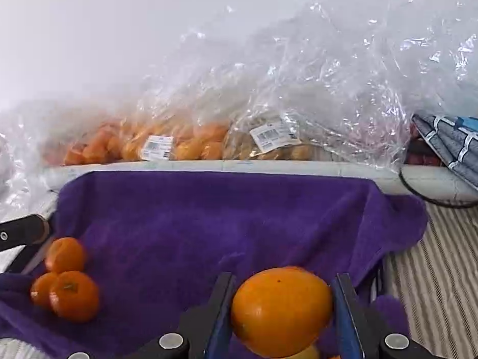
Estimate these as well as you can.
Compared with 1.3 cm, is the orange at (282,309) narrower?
No.
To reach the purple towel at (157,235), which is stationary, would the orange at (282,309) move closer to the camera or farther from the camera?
Farther.
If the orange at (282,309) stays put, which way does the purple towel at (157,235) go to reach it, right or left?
Right.
